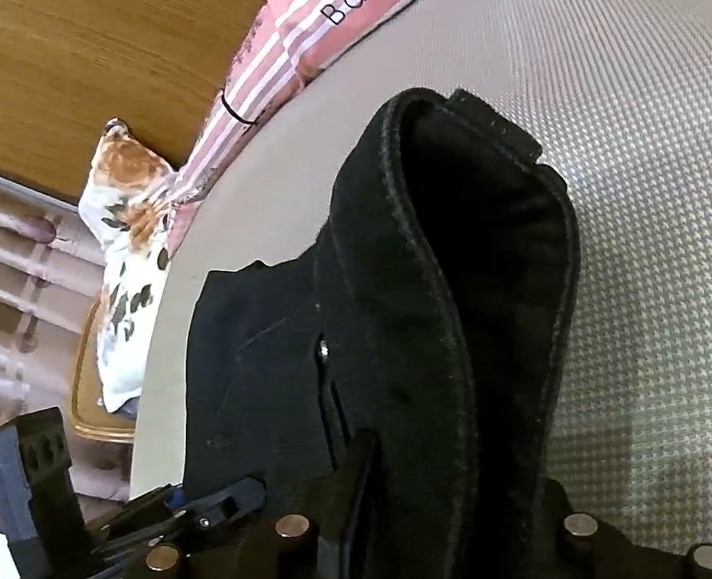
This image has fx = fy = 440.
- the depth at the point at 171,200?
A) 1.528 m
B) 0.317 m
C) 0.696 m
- C
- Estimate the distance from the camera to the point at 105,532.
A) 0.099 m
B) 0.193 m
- B
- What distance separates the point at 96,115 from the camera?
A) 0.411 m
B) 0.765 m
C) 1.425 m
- B
